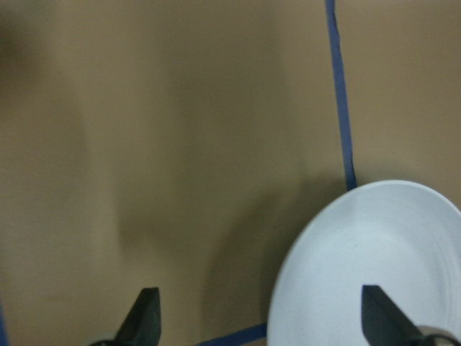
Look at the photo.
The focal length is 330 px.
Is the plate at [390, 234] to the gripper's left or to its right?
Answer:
right
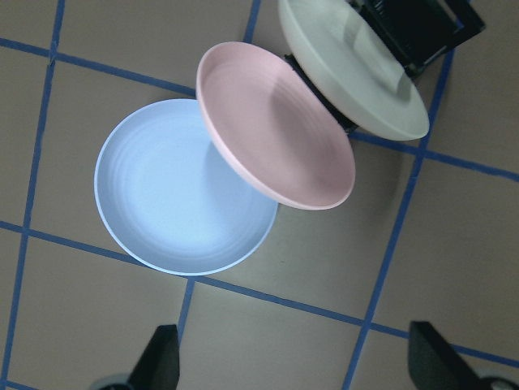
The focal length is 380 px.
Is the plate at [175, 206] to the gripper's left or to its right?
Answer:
left
